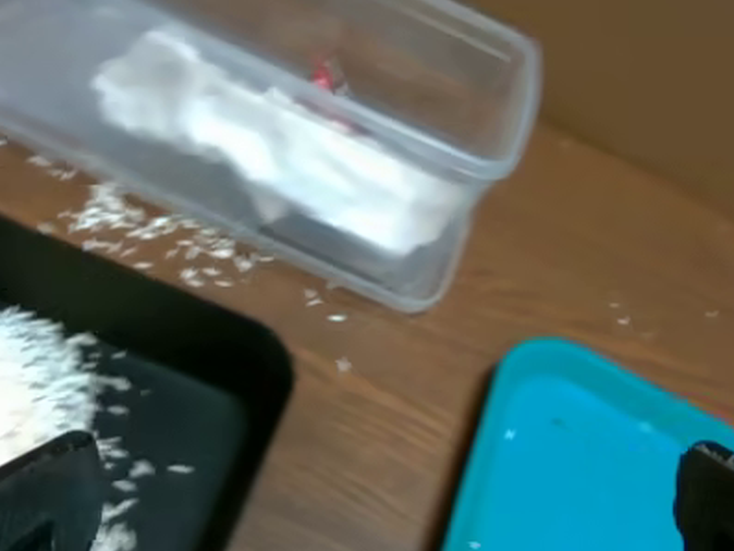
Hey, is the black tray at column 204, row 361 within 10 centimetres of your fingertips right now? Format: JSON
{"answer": false}

